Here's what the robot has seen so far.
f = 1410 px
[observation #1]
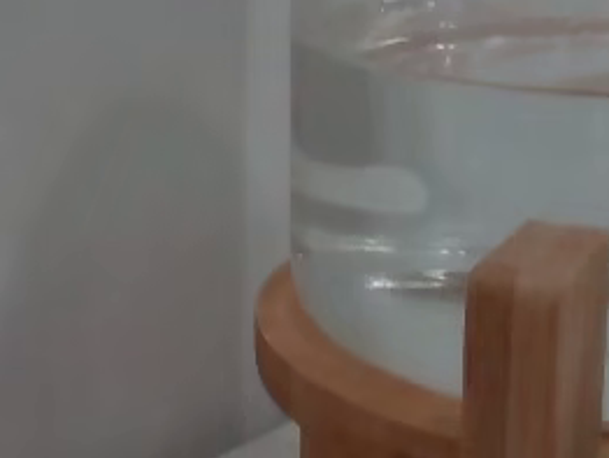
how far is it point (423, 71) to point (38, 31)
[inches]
About 5.7 inches.
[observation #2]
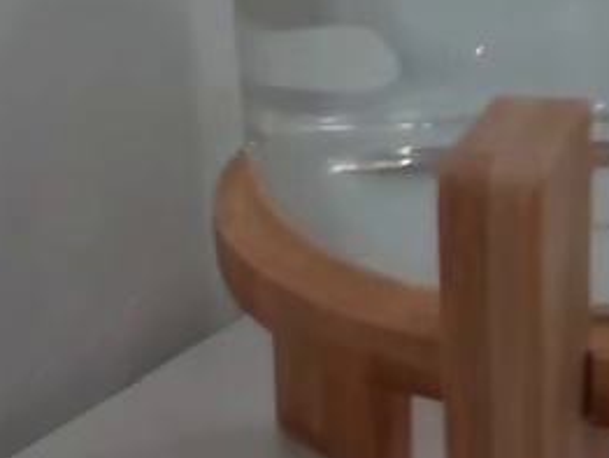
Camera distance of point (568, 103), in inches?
About 8.3 inches.
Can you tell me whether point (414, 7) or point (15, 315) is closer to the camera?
Point (414, 7).
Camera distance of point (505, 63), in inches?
About 8.9 inches.
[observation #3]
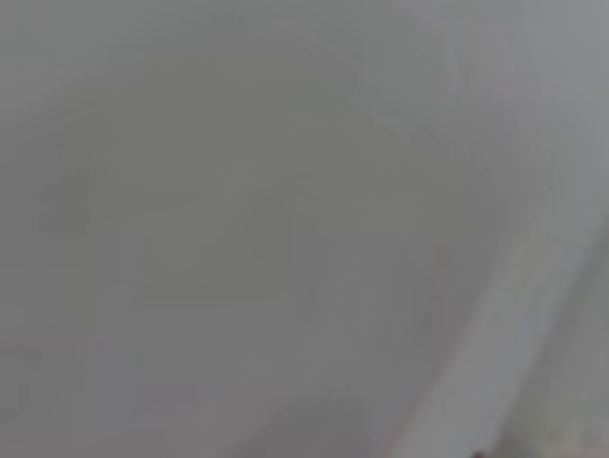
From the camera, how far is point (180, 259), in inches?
About 18.0 inches.
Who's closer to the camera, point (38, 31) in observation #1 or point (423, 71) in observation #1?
Point (423, 71) in observation #1.
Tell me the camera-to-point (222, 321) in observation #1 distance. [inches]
About 17.9 inches.
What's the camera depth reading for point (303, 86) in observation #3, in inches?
About 18.2 inches.
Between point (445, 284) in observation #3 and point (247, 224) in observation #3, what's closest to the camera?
Point (247, 224) in observation #3.
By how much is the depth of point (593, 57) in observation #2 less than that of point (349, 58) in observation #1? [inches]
1.8 inches.
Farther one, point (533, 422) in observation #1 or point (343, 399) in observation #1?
Point (343, 399) in observation #1.
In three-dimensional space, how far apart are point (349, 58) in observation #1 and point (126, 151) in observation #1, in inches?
About 5.9 inches.
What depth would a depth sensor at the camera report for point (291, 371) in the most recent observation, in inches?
About 20.1 inches.
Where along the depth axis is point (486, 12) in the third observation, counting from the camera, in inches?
About 19.8 inches.
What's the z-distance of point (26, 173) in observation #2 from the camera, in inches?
About 14.9 inches.
